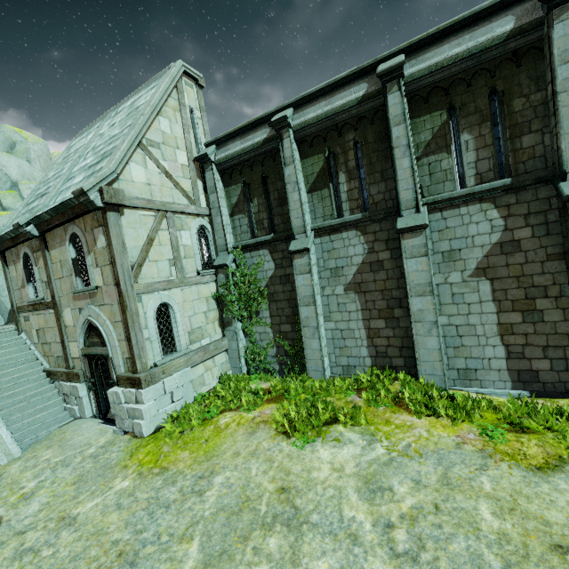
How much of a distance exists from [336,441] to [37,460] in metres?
8.92

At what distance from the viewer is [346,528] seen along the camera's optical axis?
15.3 ft

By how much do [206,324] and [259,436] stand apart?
5319 millimetres

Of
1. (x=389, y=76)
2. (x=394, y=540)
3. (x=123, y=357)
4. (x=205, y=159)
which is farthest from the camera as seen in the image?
(x=205, y=159)

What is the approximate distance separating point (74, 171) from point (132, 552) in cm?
1274

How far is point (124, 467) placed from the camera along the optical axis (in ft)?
24.5

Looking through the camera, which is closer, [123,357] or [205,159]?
[123,357]

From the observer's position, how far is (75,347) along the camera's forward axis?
10.7m

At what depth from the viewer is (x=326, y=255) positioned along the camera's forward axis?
405 inches

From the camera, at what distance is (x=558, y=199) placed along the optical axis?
23.2 ft

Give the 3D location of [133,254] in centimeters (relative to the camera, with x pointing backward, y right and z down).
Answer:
(-918, -486, -96)

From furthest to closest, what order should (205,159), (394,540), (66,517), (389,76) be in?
(205,159) > (389,76) > (66,517) > (394,540)

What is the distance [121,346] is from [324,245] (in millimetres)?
7605

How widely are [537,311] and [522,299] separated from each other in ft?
1.47

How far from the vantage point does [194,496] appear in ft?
19.8

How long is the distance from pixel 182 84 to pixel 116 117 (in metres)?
3.30

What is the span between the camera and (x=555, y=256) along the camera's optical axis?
23.8 ft

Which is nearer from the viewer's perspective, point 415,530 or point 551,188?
point 415,530

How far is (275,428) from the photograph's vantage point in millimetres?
7578

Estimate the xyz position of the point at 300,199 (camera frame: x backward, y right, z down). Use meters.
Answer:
(-10.15, 0.59, -3.03)

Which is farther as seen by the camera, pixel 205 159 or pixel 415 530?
pixel 205 159

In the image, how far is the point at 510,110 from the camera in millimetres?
7453

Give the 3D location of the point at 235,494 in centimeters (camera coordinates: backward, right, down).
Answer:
(-590, -102, 436)
